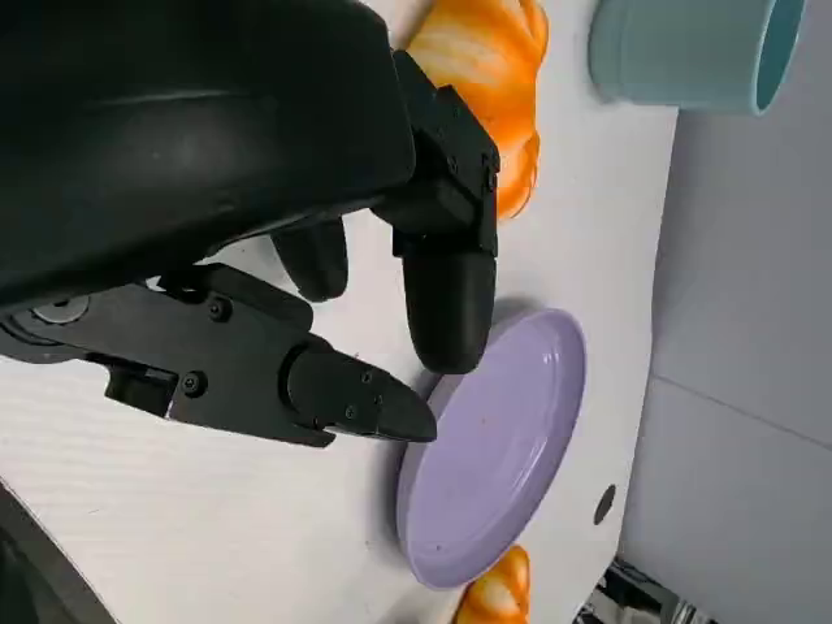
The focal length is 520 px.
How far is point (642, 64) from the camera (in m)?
0.278
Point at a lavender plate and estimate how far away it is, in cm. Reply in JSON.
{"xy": [501, 449], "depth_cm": 37.4}
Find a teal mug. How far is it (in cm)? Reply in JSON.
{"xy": [689, 53], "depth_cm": 25.7}
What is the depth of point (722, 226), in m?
0.475
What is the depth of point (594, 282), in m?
0.414
